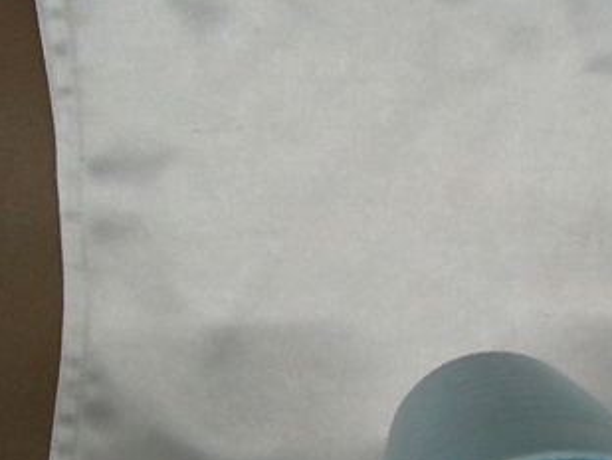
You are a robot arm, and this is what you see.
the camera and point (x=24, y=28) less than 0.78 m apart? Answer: yes
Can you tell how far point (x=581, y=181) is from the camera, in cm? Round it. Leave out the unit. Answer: 32
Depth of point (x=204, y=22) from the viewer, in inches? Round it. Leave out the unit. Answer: 13
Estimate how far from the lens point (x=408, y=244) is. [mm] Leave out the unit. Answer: 327
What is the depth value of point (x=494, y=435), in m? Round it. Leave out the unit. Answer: 0.14
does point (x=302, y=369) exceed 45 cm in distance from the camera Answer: no
